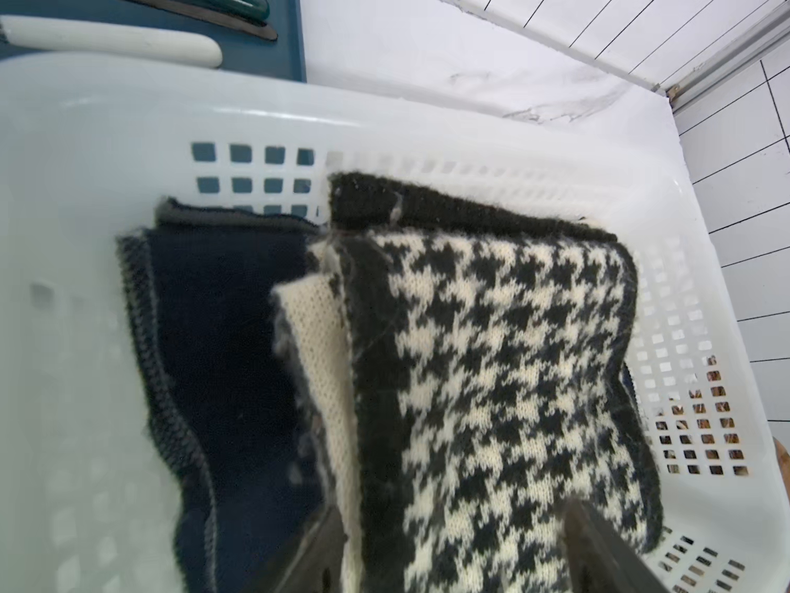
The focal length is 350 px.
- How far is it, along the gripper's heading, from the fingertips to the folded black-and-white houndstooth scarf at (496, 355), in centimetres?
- Looks like 8 centimetres.
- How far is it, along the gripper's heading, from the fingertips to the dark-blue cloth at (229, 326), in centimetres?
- Looks like 6 centimetres.
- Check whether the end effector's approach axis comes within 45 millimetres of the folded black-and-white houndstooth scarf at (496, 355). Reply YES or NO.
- YES
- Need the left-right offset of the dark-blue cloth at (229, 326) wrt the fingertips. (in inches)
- Around 3 inches left.
